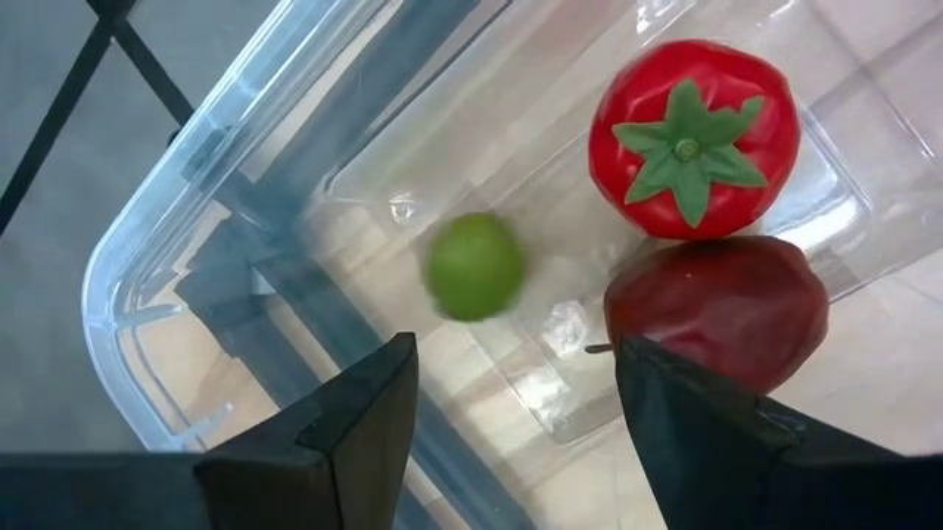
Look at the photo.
Suppose the dark red fruit at pixel (719, 306) gets carried past the green lime to its far side. Would it go right or left across the image?
left
To shift a digital zoom from framing the green lime to framing the dark red fruit at pixel (719, 306), which horizontal direction must the view pan in the image, left or right?
right
Would the red tomato at pixel (693, 139) get closer to the centre if the camera's view shifted right?
yes
Trimming the picture strip by strip from its top, does the green lime survive longer than the red tomato at pixel (693, 139)?
yes
